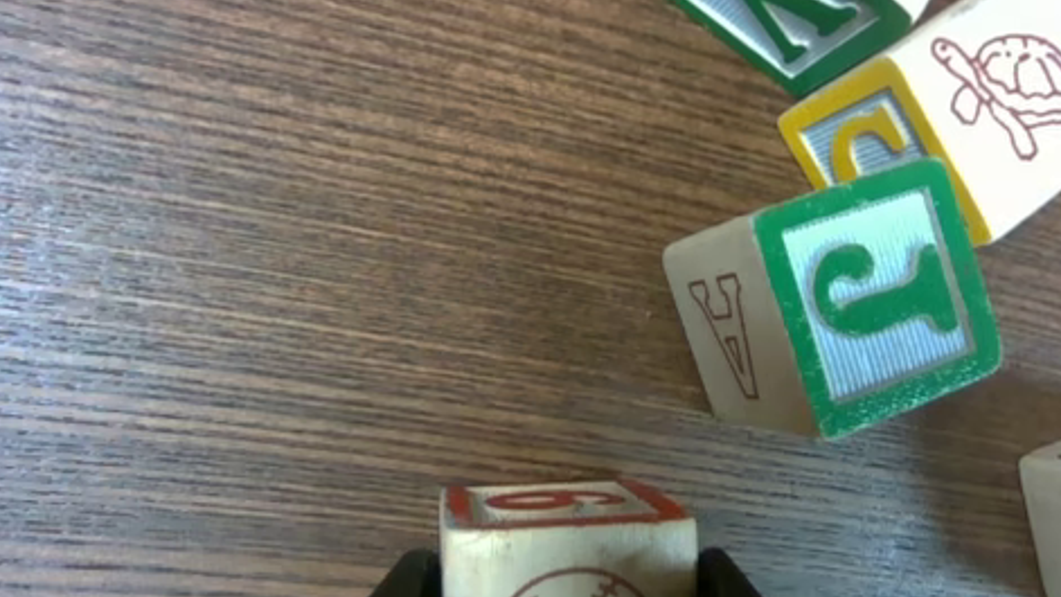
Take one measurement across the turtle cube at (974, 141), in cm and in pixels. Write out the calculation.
Physical size ≈ 2.9 cm
Opposite edges: (908, 38), (1023, 218)
Apparent size = √((1023 − 908)² + (218 − 38)²) = 214 px
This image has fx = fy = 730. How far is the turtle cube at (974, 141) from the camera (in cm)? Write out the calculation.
Depth = focal length × physical size ÷ apparent size = 730 × 2.9 ÷ 214 = 9.9 cm
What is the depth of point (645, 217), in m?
0.116
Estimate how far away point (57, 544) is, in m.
0.096
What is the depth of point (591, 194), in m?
0.114
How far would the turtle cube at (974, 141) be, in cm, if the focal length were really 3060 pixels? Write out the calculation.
Depth = focal length × physical size ÷ apparent size = 3060 × 2.9 ÷ 214 = 41.5 cm
